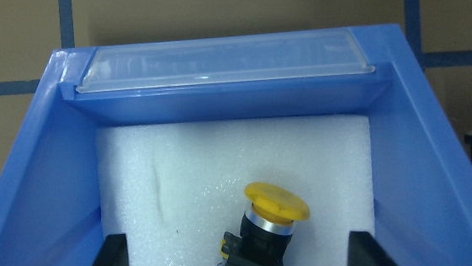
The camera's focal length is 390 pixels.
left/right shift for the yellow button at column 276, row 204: Right 0.025 metres
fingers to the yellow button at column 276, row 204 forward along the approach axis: 0.049 metres
